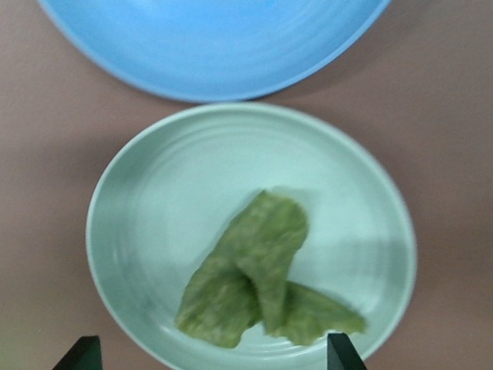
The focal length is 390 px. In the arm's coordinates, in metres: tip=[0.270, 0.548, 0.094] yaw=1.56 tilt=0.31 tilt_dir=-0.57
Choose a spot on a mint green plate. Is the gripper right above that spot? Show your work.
Mint green plate: pixel (150, 209)
Spot straight below the gripper: (241, 258)
Error right in the image ≈ -0.063 m
Error up in the image ≈ 0.018 m
Image right, in the arm's axes = (cos(yaw), sin(yaw)) = (cos(1.56), sin(1.56)) = (0.011, 1.000)
Image up, in the arm's axes = (-sin(yaw), cos(yaw)) = (-1.000, 0.011)
Move = error right · image right + error up · image up = -0.063 · (0.011, 1.000) + 0.018 · (-1.000, 0.011) = (-0.019, -0.063) m
Goal = tip + move = (0.270, 0.548) + (-0.019, -0.063) = (0.251, 0.485) m
Length of the move = √((-0.019)² + (-0.063)²) = 0.066 m
Lined up (within 0.02 m)? 0.066 ≥ 0.02, so no
